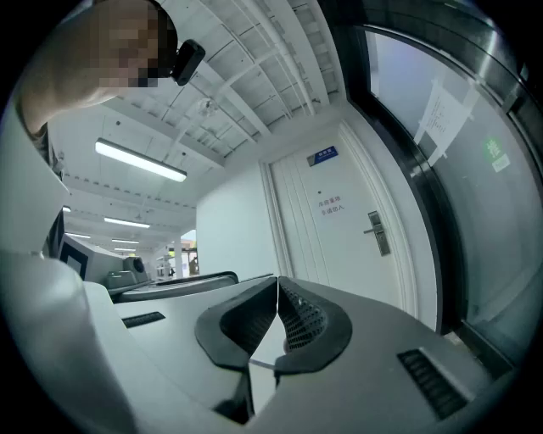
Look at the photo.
(1) Depth to the spot at x=230, y=110, please. In meters, please.
Solution: 1.192
(2) Estimate how far from the lens the spot at x=183, y=184 is. In meters, please.
Solution: 2.116
(3) How far into the scene is the spot at x=293, y=102, counting from the camera? In meters, please.
Solution: 1.244
(4) Which is nearer in depth, the spot at x=276, y=240 or the spot at x=254, y=197?
Solution: spot at x=276, y=240
(5) Which is further into the scene, the spot at x=303, y=178 or the spot at x=314, y=275?
Solution: spot at x=303, y=178
(6) In three-dimensional space, how far apart are the spot at x=314, y=275 and the spot at x=183, y=184? In meters, please.
Solution: 2.566
